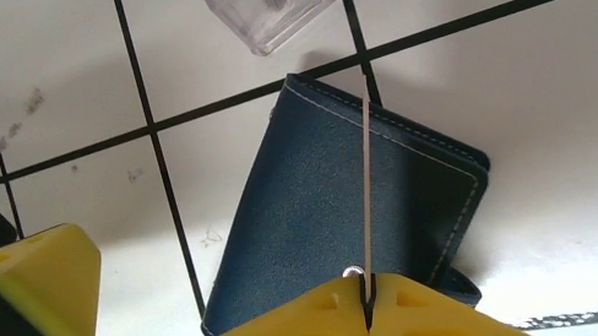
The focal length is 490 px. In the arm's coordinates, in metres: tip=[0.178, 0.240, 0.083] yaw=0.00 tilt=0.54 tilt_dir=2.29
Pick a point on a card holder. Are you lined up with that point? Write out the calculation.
Card holder: pixel (294, 238)
Spot straight below the gripper: (437, 226)
Error right in the picture ≈ -0.051 m
Error up in the picture ≈ -0.009 m
Picture right, in the arm's axes = (cos(yaw), sin(yaw)) = (cos(0.00), sin(0.00)) = (1.000, 0.000)
Picture up, in the arm's axes = (-sin(yaw), cos(yaw)) = (0.000, 1.000)
Move = error right · picture right + error up · picture up = -0.051 · (1.000, 0.000) + (-0.009) · (0.000, 1.000) = (-0.051, -0.009) m
New position = tip + move = (0.178, 0.240) + (-0.051, -0.009) = (0.127, 0.231) m
Length of the move = √((-0.051)² + (-0.009)²) = 0.052 m
Lined up (within 0.02 m)? 0.052 ≥ 0.02, so no
